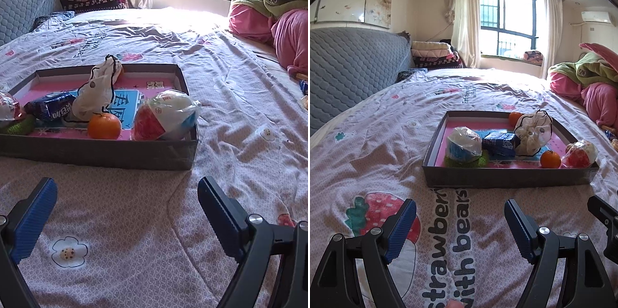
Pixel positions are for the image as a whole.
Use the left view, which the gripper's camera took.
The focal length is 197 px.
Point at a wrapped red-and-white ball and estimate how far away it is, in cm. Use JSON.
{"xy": [166, 116], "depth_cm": 17.3}
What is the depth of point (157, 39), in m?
0.607
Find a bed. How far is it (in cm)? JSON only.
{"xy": [243, 125], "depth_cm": 23.5}
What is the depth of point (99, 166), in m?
0.201
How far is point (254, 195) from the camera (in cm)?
15.4
